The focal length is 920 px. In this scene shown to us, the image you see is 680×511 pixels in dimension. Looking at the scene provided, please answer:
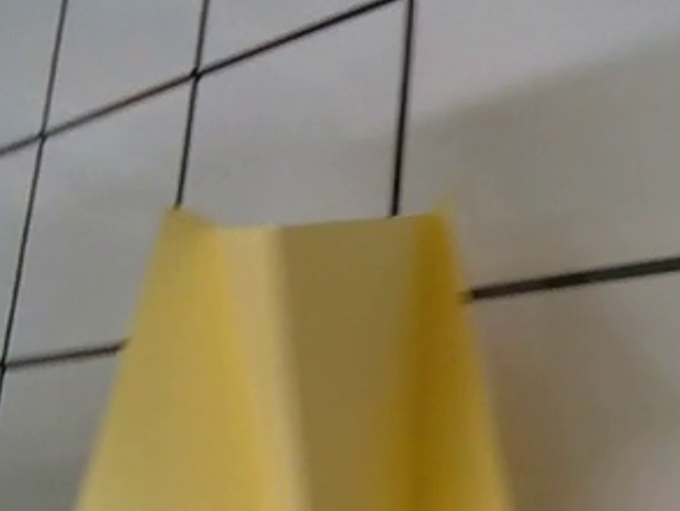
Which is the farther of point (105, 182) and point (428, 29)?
point (105, 182)

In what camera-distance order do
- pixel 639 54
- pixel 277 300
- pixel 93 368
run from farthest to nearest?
pixel 93 368 > pixel 639 54 > pixel 277 300

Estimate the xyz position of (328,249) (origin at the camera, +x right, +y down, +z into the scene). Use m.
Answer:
(-0.002, -0.001, 0.162)

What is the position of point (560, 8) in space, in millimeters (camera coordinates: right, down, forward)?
(59, -65, 247)

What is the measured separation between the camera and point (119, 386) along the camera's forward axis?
18.9 centimetres

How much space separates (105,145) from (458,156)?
177 mm

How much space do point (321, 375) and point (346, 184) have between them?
0.132 metres

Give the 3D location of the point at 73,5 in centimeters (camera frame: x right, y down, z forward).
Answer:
(-11.3, -10.6, 43.5)

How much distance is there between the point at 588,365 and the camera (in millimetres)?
208

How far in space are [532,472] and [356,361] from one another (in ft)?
0.228

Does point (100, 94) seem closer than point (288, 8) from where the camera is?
No

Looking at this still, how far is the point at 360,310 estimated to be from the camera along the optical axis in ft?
0.544

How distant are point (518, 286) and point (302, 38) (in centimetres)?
13.1

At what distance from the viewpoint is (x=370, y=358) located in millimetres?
166

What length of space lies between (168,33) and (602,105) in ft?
0.659

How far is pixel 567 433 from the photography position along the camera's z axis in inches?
8.09

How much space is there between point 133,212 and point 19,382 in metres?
0.084

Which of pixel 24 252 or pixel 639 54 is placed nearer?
pixel 639 54

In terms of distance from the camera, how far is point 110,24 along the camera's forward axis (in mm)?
408

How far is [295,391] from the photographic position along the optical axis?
0.153m

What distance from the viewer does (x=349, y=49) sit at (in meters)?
0.300

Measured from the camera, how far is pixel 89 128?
0.396 meters

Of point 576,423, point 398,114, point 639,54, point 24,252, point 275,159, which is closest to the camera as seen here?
point 576,423
